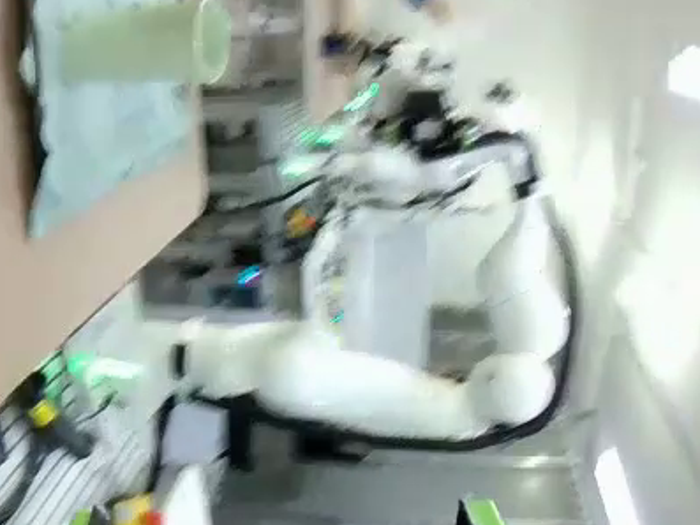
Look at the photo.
[INFO] the spot at (198, 448) depth estimate: 2.51 metres
[INFO] depth at the spot at (251, 196): 2.51 metres
[INFO] point-to-point distance the spot at (198, 448)–the spot at (508, 53): 3.75 metres
[INFO] more distant: the spot at (603, 53) or the spot at (106, 157): the spot at (603, 53)
[INFO] distance from the spot at (164, 201) to the spot at (251, 196): 1.60 metres
